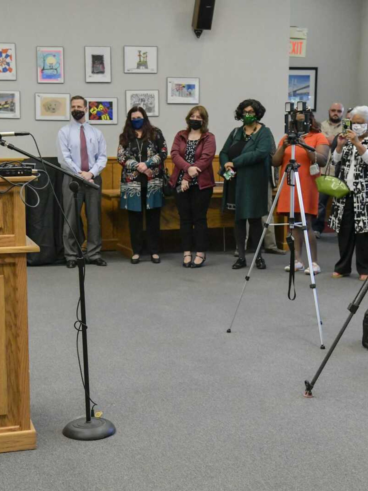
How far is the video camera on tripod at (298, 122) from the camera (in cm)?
439.8
